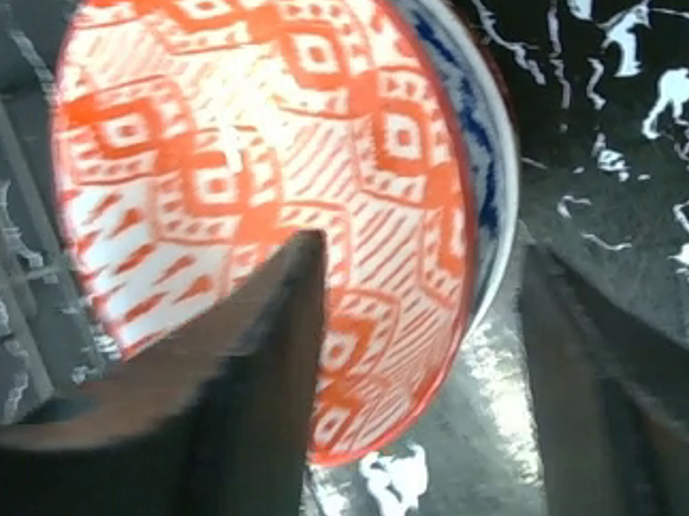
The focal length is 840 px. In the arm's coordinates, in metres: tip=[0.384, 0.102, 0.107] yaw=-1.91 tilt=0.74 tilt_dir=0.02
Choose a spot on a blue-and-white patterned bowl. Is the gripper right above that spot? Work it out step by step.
Blue-and-white patterned bowl: at (468, 77)
Going straight down, the gripper lands at: (523, 159)
Error right in the image: about 0.001 m
Error up in the image: about 0.029 m
Image right, in the arm's axes = (cos(yaw), sin(yaw)) = (cos(-1.91), sin(-1.91)) = (-0.333, -0.943)
Image up, in the arm's axes = (-sin(yaw), cos(yaw)) = (0.943, -0.333)
Move = error right * image right + error up * image up = 0.001 * (-0.333, -0.943) + 0.029 * (0.943, -0.333) = (0.027, -0.011) m
New position = tip + move = (0.384, 0.102) + (0.027, -0.011) = (0.411, 0.091) m
Distance to move = sqrt(0.027^2 + (-0.011)^2) = 0.029 m
Lined up (within 0.02 m)? 0.029 >= 0.02, so no
